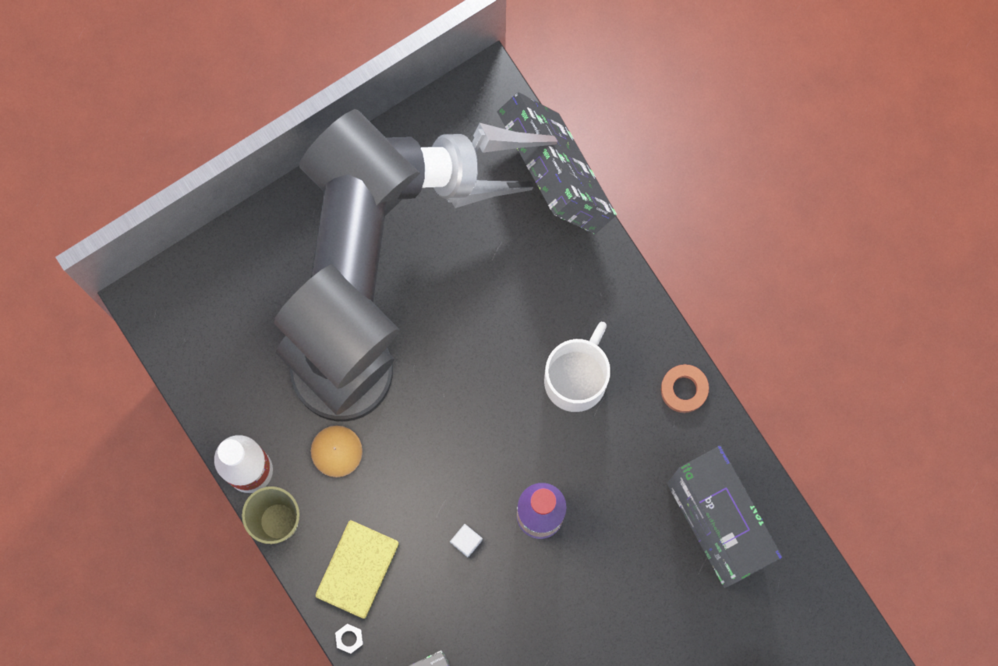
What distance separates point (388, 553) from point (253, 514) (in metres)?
0.180

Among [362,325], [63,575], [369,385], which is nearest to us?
[362,325]

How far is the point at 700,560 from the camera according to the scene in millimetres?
3146

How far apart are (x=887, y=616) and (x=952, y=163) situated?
2.510 feet

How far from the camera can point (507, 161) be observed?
10.575 ft

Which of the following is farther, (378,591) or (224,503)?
(224,503)

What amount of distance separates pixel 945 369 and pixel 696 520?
1123 millimetres

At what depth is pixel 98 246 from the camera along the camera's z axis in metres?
3.006

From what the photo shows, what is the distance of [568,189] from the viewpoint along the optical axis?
3.044 metres

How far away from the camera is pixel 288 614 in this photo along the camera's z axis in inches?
156.92

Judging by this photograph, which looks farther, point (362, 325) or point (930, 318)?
point (930, 318)

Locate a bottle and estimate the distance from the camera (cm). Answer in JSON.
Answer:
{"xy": [243, 464], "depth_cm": 297.7}

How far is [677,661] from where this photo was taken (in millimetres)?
3126

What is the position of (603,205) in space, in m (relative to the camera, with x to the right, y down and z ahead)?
(0.132, -0.161, 3.089)

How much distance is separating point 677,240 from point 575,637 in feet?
3.645

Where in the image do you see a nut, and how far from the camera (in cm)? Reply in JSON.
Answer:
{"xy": [340, 635], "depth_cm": 311.4}

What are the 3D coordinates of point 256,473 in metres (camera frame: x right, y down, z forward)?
(-0.300, 0.174, 3.019)

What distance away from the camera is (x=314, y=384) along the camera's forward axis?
3005 millimetres

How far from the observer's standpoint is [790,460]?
402.4 cm
